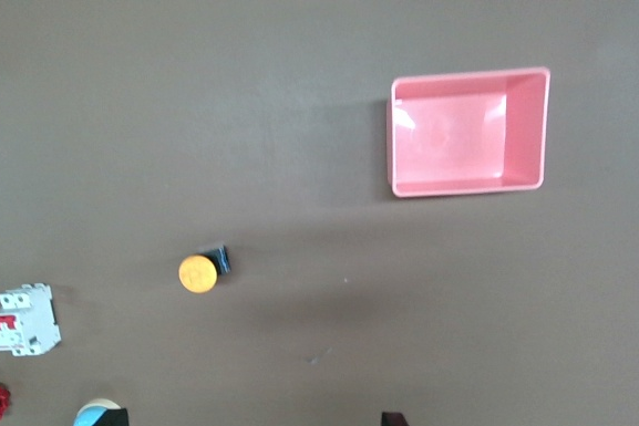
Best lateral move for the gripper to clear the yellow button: right.
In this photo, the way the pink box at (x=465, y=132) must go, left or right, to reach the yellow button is left.
